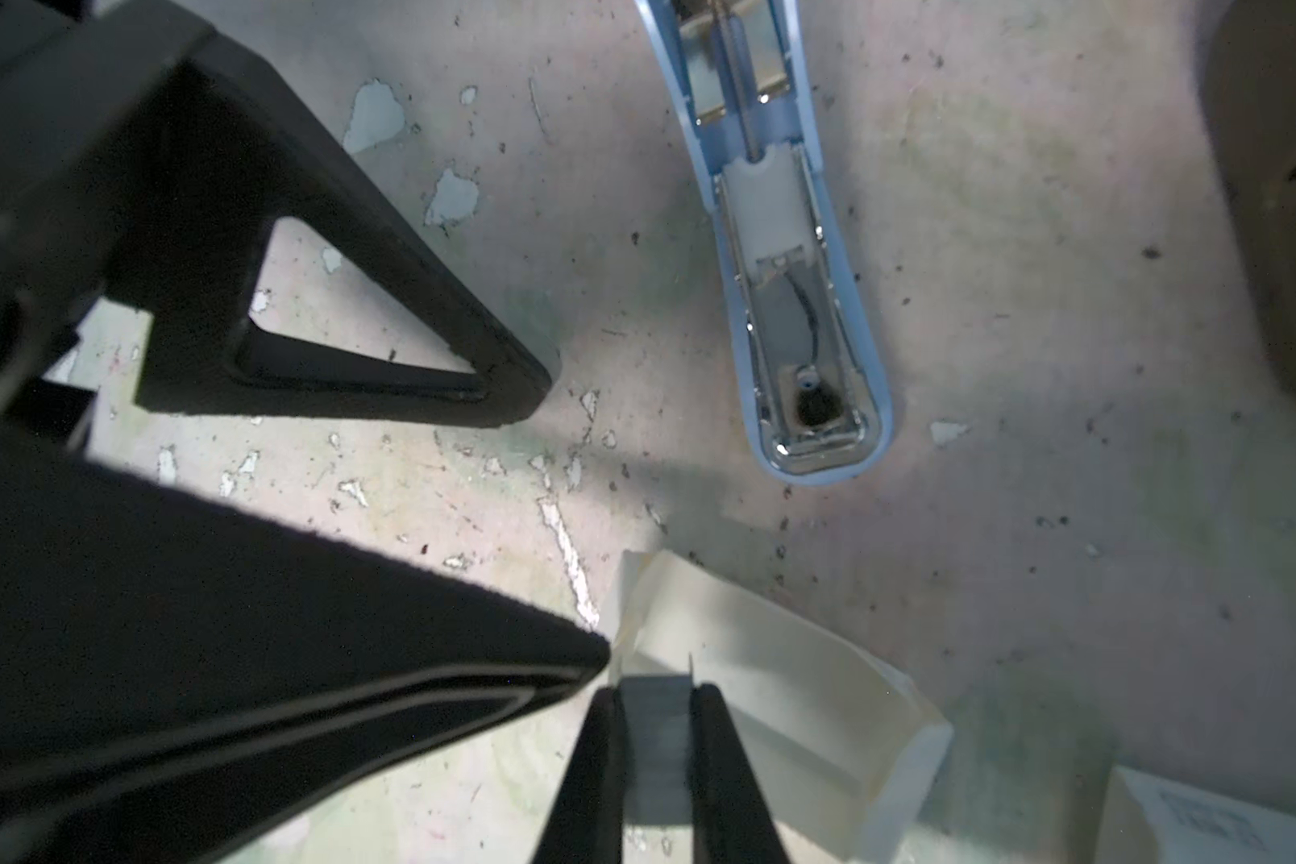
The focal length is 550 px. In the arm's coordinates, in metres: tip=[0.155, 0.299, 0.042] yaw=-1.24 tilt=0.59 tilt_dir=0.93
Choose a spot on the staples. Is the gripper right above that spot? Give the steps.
Staples: pixel (658, 760)
Going straight down, the gripper lands at: (644, 714)
Gap right in the image ≈ 0.006 m
Gap up in the image ≈ -0.001 m
Image right, in the arm's axes = (cos(yaw), sin(yaw)) = (cos(-1.24), sin(-1.24)) = (0.325, -0.946)
Image up, in the arm's axes = (-sin(yaw), cos(yaw)) = (0.946, 0.325)
Move = gap right × image right + gap up × image up = 0.006 × (0.325, -0.946) + (-0.001) × (0.946, 0.325) = (0.001, -0.006) m
Target = tip + move = (0.155, 0.299) + (0.001, -0.006) = (0.156, 0.293) m
Length of the move = √(0.001² + (-0.006)²) = 0.006 m
Lined up (within 0.02 m)? 0.006 < 0.02, so yes
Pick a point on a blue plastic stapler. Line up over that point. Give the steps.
Blue plastic stapler: pixel (785, 232)
Going straight down, the gripper lands at: (644, 714)
Gap right in the image ≈ 0.023 m
Gap up in the image ≈ 0.080 m
Image right, in the arm's axes = (cos(yaw), sin(yaw)) = (cos(-1.24), sin(-1.24)) = (0.325, -0.946)
Image up, in the arm's axes = (-sin(yaw), cos(yaw)) = (0.946, 0.325)
Move = gap right × image right + gap up × image up = 0.023 × (0.325, -0.946) + 0.080 × (0.946, 0.325) = (0.083, 0.004) m
Target = tip + move = (0.155, 0.299) + (0.083, 0.004) = (0.238, 0.303) m
Length of the move = √(0.083² + 0.004²) = 0.083 m
Lined up before the move (within 0.02 m)? 0.083 ≥ 0.02, so no
